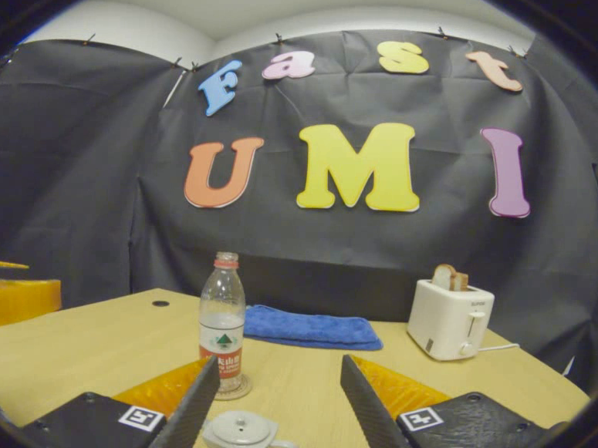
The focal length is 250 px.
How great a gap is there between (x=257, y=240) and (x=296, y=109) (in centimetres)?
53.8

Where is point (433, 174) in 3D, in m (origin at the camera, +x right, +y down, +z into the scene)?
(0.375, -0.172, 0.639)

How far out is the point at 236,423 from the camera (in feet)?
0.47

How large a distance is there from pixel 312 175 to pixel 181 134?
59.5 cm

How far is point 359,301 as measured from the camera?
2.298 feet

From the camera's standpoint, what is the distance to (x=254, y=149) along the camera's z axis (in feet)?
2.79

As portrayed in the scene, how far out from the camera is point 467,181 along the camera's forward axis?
59.4cm

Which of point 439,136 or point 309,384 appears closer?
point 309,384

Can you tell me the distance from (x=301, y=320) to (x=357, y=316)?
0.19 m

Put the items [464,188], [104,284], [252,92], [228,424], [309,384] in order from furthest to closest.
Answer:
[252,92]
[104,284]
[464,188]
[309,384]
[228,424]

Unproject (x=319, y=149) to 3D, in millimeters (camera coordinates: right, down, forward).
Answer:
(66, -266, 773)

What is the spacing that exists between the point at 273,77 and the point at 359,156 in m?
0.55

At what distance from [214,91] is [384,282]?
1.09m

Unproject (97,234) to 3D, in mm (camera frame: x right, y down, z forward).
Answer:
(-772, 3, 763)

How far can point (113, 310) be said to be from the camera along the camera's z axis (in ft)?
1.85

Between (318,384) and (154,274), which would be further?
(154,274)

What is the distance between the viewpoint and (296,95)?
827mm

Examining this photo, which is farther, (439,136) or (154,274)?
(154,274)

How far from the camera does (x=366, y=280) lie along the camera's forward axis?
2.270 ft

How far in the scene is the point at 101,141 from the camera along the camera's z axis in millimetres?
833

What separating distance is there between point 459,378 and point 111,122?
1537 mm

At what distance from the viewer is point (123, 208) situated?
0.83 meters

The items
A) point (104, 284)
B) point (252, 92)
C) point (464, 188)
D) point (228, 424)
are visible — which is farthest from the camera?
point (252, 92)
